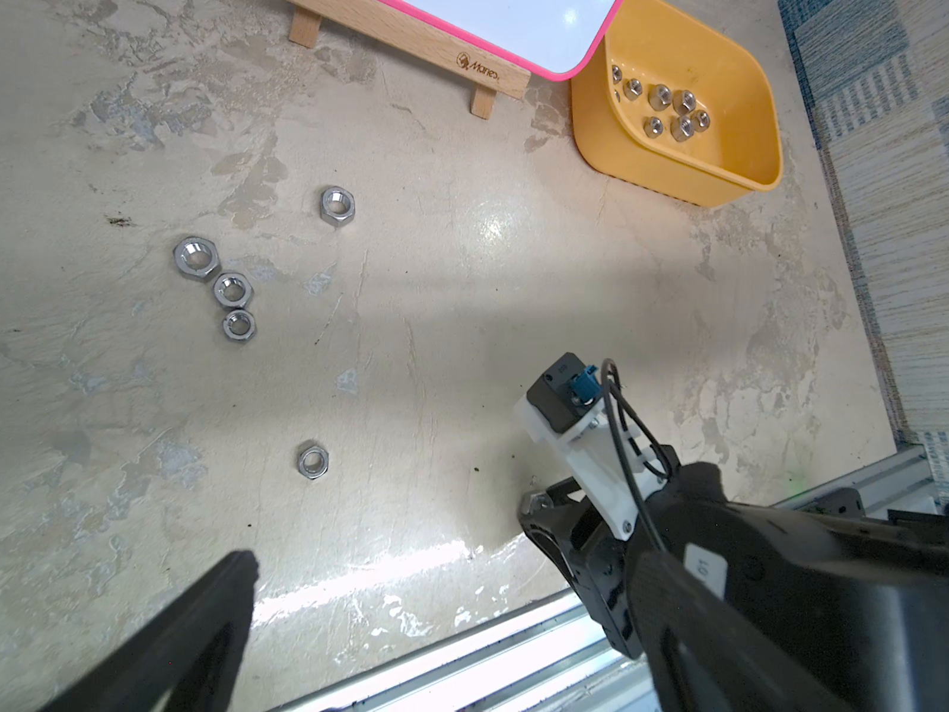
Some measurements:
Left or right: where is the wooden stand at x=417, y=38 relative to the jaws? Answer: left
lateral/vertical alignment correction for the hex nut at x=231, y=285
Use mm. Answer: 144 mm to the left; 3 mm up
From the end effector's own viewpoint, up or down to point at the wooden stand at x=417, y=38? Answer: up
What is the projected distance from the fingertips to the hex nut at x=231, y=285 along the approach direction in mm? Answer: 187 mm
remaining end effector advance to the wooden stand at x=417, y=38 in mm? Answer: 286 mm
